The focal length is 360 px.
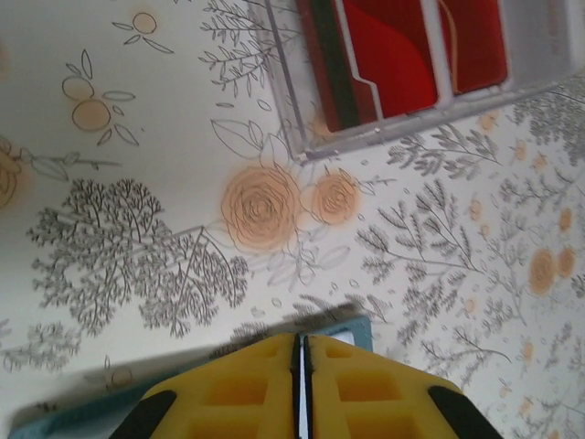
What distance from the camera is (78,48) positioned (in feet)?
0.42

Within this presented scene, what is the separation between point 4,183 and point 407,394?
0.456 ft

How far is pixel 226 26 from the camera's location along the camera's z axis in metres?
0.15

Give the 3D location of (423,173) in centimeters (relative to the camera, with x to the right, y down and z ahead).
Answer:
(7.9, -2.9, 22.0)

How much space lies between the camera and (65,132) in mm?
128

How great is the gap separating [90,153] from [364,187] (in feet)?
0.43

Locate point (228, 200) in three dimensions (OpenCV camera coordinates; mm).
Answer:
(-30, -9, 159)

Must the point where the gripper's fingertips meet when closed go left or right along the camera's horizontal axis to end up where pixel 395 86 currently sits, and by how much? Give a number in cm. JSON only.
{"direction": "right", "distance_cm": 3.9}

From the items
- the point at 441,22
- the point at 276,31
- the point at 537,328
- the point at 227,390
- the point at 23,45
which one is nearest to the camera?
the point at 227,390

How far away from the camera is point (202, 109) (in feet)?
0.50

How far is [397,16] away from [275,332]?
148 millimetres

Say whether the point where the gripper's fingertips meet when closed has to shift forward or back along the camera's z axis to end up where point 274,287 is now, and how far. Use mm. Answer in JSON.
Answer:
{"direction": "forward", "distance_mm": 80}

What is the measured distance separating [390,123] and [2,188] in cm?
14.6

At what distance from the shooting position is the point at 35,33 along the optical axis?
0.12m

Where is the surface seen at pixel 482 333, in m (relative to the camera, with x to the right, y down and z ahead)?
(0.137, 0.083, 0.260)

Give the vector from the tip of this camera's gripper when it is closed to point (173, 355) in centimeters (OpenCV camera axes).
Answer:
(-5.4, 2.3, 5.7)

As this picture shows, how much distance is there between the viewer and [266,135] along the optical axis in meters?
0.17

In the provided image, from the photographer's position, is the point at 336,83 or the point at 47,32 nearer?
the point at 47,32

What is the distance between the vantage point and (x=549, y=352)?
31.2 centimetres

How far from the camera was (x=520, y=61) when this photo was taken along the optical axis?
5.83 inches

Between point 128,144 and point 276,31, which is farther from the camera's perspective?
point 276,31

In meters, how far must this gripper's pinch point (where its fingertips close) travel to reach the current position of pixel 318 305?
0.09

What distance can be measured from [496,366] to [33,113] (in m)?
0.33

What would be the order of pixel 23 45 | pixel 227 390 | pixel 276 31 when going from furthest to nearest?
pixel 276 31 > pixel 23 45 > pixel 227 390

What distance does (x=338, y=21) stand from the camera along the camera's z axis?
0.15 m

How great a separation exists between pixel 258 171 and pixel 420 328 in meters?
0.15
